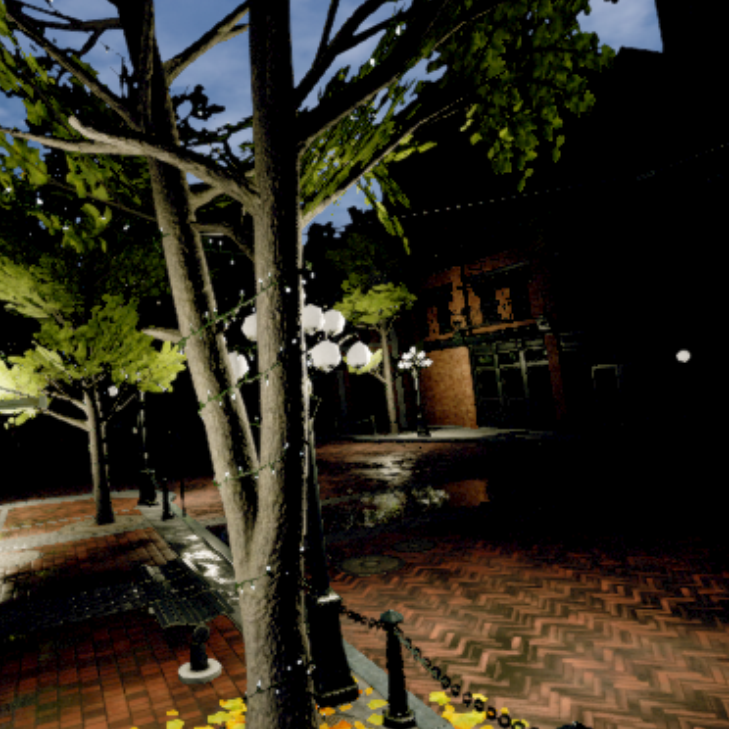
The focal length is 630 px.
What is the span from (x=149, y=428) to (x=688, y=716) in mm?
31827

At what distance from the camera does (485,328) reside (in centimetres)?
2690

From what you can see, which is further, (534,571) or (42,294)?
(42,294)

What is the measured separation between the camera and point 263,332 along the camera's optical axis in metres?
4.33

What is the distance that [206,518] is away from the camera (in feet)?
46.7

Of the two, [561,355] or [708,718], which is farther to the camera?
[561,355]

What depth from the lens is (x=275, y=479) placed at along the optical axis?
174 inches

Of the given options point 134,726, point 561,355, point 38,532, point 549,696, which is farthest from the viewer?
point 561,355

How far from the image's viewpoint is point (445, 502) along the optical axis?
46.5 feet

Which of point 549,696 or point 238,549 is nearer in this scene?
point 238,549

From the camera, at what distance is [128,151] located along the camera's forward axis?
4132mm

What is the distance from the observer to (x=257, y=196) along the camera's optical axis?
4226 millimetres

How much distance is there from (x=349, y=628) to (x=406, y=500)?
7.08m

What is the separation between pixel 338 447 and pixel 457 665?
20.0m

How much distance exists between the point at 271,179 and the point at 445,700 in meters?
4.75

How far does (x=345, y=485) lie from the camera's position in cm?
1725

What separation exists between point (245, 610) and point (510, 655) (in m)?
3.39

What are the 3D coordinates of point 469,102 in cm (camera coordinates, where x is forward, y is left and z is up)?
(515, -84, 217)

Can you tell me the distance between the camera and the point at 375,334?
32.2 meters

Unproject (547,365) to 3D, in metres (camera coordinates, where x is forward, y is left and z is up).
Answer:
(24.02, -6.51, 0.09)

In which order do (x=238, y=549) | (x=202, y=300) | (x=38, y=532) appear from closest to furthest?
1. (x=238, y=549)
2. (x=202, y=300)
3. (x=38, y=532)

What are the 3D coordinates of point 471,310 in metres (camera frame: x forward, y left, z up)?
(25.27, -4.05, 2.23)

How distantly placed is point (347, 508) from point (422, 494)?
6.38ft
